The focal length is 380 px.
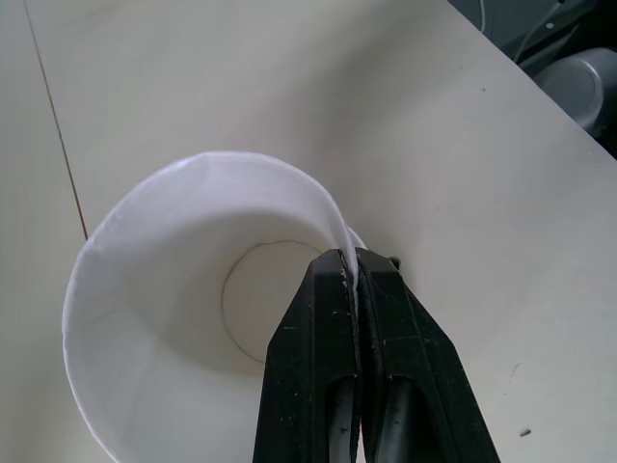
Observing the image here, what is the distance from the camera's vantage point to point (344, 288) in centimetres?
7.3

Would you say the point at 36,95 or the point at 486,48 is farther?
the point at 36,95

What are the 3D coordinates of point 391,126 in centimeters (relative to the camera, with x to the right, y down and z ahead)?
(6.4, -8.1, 29.1)

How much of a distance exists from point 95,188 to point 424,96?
289mm

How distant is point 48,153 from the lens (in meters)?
0.358

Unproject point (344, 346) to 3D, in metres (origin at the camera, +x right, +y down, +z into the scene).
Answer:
(0.006, 0.019, 0.062)

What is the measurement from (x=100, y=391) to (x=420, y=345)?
8.0 centimetres

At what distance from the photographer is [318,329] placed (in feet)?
0.213

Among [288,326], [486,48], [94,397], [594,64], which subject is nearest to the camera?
[288,326]

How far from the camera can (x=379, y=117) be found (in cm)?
29.6

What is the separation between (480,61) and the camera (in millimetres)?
298

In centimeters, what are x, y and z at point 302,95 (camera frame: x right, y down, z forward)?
(-0.5, -11.4, 31.6)

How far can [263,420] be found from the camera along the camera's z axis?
0.055 metres

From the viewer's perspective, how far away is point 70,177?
346mm

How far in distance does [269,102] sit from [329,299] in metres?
0.281

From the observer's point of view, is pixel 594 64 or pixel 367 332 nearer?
pixel 367 332

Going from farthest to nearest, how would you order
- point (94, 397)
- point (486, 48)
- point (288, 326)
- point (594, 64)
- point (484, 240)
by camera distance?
1. point (594, 64)
2. point (486, 48)
3. point (484, 240)
4. point (94, 397)
5. point (288, 326)

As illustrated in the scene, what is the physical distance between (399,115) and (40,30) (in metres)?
0.416

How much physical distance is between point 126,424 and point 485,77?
1.043ft

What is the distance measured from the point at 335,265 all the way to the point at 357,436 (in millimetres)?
32

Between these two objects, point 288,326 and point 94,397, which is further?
point 94,397

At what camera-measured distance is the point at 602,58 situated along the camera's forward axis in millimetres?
380

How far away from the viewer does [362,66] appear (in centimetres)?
31.5
